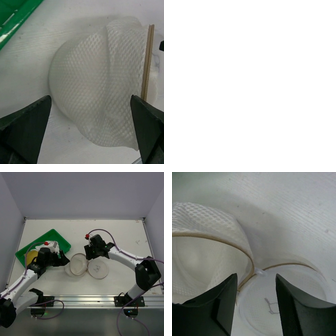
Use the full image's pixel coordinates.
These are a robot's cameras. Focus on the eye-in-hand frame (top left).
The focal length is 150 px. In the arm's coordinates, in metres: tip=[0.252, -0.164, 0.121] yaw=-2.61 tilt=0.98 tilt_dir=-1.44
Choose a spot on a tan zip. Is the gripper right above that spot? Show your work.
Tan zip: at (148, 61)
Where the gripper would land: (78, 92)
Gap right in the picture ≈ 0.050 m
Gap up in the picture ≈ 0.033 m
Picture right, in the arm's axes = (cos(yaw), sin(yaw)) = (cos(-2.61), sin(-2.61)) = (-0.862, -0.507)
Picture up, in the arm's axes = (-sin(yaw), cos(yaw)) = (0.507, -0.862)
Move = gap right × picture right + gap up × picture up = 0.050 × (-0.862, -0.507) + 0.033 × (0.507, -0.862) = (-0.026, -0.054) m
New position = tip + move = (0.252, -0.164) + (-0.026, -0.054) = (0.226, -0.218) m
Distance to move = √((-0.026)² + (-0.054)²) = 0.060 m
Lined up (within 0.02 m)? 0.060 ≥ 0.02, so no
